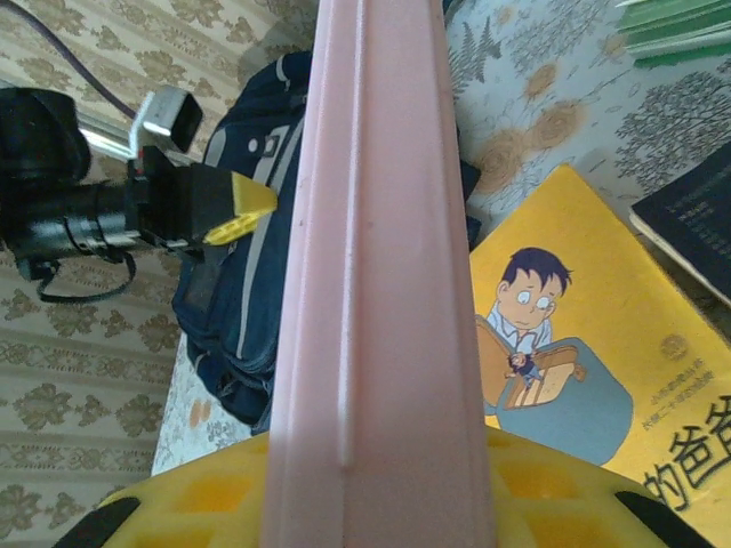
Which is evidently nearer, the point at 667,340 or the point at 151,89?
the point at 667,340

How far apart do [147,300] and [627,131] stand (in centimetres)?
78.3

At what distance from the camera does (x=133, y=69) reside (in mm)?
663

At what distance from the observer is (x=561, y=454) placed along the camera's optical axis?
0.07 m

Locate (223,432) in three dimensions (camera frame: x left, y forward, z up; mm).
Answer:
(166, 505, -180)

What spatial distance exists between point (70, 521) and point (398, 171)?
0.83 meters

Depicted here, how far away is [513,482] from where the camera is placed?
0.231 ft

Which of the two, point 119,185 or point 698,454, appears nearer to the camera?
point 698,454

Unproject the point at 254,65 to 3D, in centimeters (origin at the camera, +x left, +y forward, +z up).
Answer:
(16.5, 63.8, 30.0)

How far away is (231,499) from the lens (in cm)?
7.2

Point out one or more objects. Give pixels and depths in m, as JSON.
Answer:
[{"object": "pink case", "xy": [376, 228], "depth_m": 0.065}]

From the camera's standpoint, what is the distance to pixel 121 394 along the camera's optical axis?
732 mm

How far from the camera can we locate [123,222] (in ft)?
1.06

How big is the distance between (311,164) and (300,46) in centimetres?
60.9

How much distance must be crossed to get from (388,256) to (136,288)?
2.729ft

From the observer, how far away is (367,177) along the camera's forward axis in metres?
0.07

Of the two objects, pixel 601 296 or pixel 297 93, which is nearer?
pixel 601 296

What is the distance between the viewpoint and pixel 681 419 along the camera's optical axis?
0.520 feet
